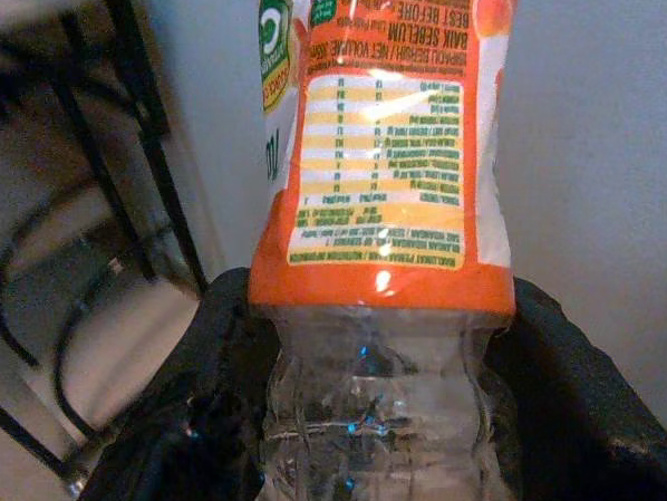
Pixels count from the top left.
[request] 10 cm: is the point at (510, 481) farther than that from the camera?
[reply] No.
[request] Camera-to-point at (377, 29) range? (Unit: centimetres)
[reply] 6.8
[request] I need to know if the point at (482, 411) is closer than 10 cm to the camera.
[reply] Yes.
[request] Which has more distance from the camera: the point at (610, 108) or the point at (428, 280)?
[reply] point at (610, 108)
[request] What's the 3D distance the point at (428, 280) to the point at (510, 481)? (Unit: centimetres)
[reply] 3.6
[request] From this vantage point, how far off is the point at (457, 92)? (Unit: centimetres)
[reply] 7.0
